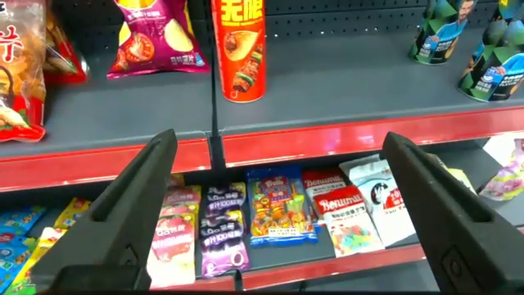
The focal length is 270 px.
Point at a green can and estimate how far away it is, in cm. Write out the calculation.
Pixel: (444, 21)
Edge pixels: (422, 21), (458, 35)
Size in pixels = sqrt((458 - 422)^2 + (35 - 21)^2) = 39 px
Physical size ≈ 6.1 cm
Depth = focal length * physical size / size in pixels = 270 * 6.1 / 39 = 42.2 cm
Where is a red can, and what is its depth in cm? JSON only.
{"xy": [239, 17], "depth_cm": 31.1}
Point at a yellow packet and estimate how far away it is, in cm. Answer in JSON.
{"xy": [77, 207], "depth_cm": 78.4}
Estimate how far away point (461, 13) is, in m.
0.420
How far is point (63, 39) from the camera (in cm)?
43.8
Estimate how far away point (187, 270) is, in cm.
59.7
